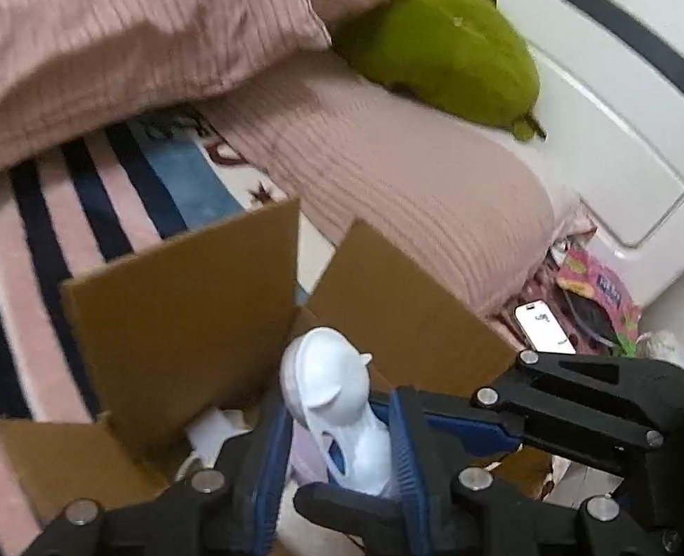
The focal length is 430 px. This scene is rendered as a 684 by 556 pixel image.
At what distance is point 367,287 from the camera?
0.23 meters

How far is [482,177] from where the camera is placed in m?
0.48

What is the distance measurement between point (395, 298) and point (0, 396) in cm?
28.3

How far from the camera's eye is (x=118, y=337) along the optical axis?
0.516 ft

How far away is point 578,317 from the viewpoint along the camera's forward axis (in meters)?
0.51

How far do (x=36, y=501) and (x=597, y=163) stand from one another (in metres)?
0.76

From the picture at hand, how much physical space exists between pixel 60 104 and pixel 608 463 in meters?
0.47

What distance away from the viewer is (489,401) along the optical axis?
0.12 metres

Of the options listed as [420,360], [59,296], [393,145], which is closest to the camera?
[420,360]

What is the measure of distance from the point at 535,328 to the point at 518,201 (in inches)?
6.12

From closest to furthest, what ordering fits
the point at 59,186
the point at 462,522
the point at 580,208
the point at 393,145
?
the point at 462,522
the point at 59,186
the point at 393,145
the point at 580,208

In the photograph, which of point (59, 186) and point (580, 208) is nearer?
point (59, 186)

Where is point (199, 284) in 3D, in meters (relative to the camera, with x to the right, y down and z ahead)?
(-0.064, 0.003, 0.186)

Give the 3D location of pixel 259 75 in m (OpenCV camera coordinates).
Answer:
(-0.108, -0.268, 0.514)

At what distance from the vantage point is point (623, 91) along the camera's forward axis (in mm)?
532

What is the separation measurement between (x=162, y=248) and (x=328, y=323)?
117mm

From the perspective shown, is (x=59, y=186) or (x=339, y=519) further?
(x=59, y=186)

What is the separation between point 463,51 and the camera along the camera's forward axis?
1.738ft

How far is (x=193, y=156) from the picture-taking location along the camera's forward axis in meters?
0.48

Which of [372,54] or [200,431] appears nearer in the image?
[200,431]

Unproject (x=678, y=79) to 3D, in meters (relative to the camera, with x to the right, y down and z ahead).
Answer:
(0.526, -0.315, 0.462)

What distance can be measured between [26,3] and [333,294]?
16.32 inches

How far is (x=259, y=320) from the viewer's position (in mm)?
236
